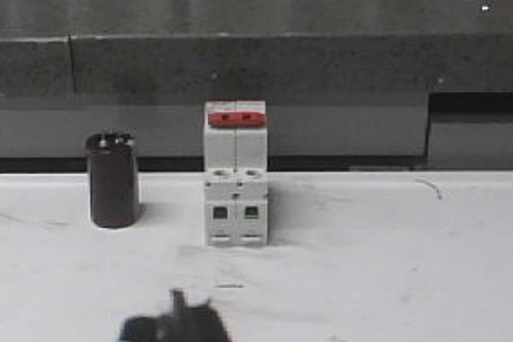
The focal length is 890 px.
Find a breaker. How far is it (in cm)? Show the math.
Position in the image: (233, 125)
Endpoints: (205, 173), (266, 173)
Span in pixels = 266 - 205 = 61 px
Physical span: about 3.4 cm
Distance from the camera = focal length * physical span / span in pixels = 890 * 3.4 / 61 = 49.6 cm
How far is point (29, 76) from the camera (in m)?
0.572
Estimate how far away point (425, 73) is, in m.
0.551
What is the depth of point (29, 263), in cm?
50.1
